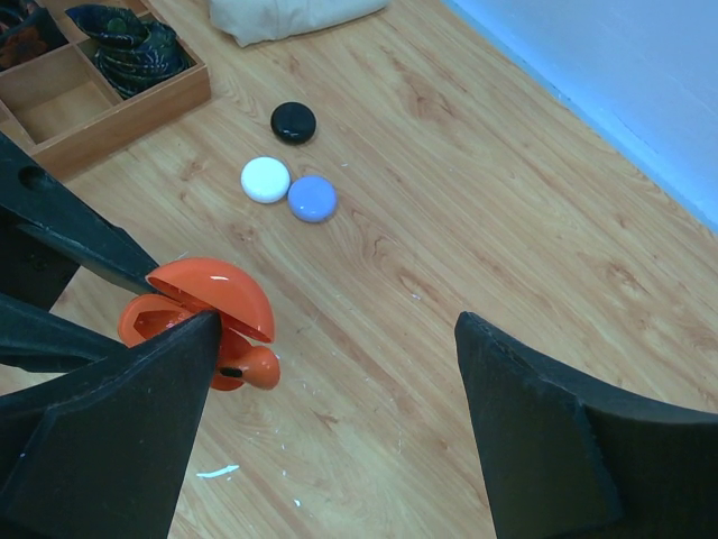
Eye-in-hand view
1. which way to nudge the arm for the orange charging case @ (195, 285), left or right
left
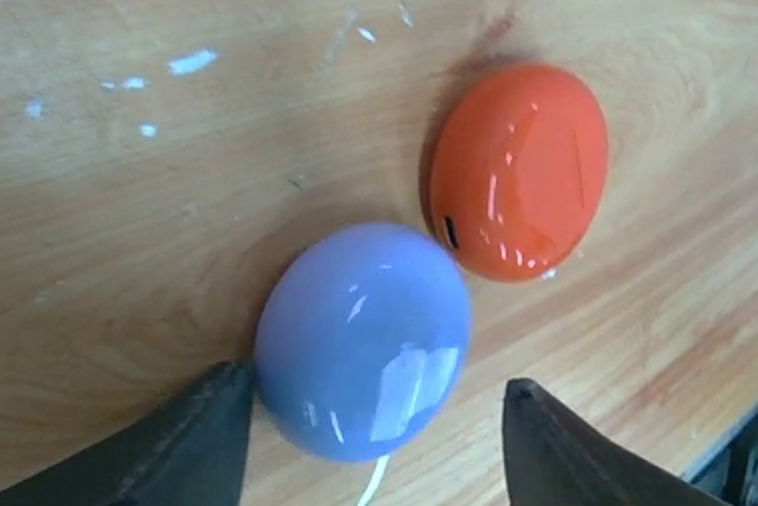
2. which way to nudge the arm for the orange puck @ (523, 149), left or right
right
